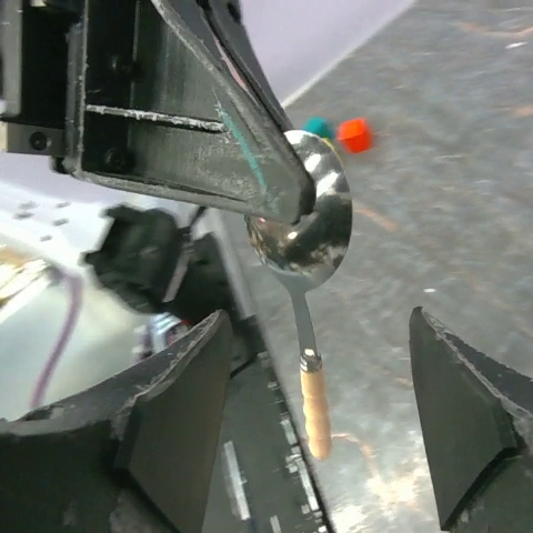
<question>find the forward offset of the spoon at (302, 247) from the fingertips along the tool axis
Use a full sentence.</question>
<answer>The approach-axis offset between the TCP and the spoon at (302, 247) is 0.020 meters.</answer>
